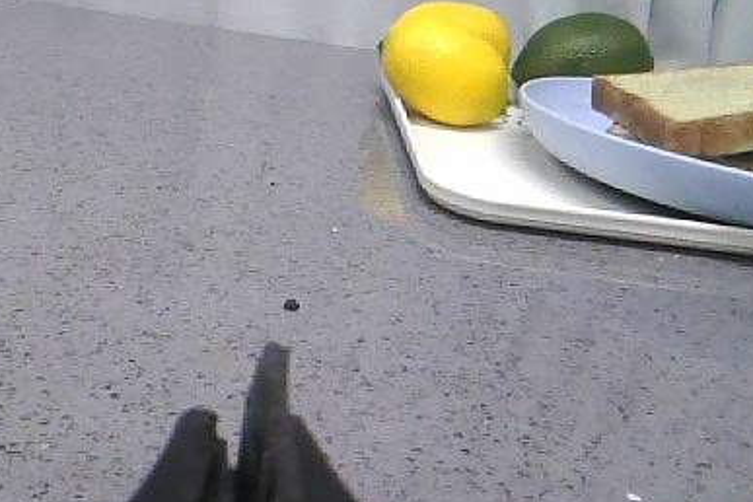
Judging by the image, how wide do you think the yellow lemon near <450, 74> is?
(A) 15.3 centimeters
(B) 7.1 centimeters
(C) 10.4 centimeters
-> (B)
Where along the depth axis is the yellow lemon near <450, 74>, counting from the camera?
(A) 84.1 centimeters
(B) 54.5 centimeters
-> (B)
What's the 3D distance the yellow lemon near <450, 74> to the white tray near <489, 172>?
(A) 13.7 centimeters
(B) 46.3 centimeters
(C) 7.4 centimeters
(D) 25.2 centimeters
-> (C)
